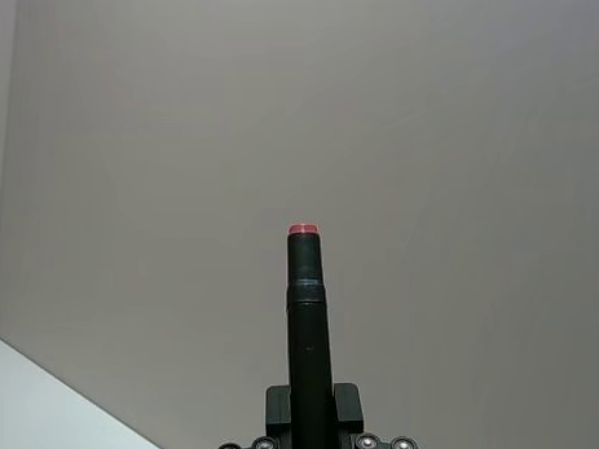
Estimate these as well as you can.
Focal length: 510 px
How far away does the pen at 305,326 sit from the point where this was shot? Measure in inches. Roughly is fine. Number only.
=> 6
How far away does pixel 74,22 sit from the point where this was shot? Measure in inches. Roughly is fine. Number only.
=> 26
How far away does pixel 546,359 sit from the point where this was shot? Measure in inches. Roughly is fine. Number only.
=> 13
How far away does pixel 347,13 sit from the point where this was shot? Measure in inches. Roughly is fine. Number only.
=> 17
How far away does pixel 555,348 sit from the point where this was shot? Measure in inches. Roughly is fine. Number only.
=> 13
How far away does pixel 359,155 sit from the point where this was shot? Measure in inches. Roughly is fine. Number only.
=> 16
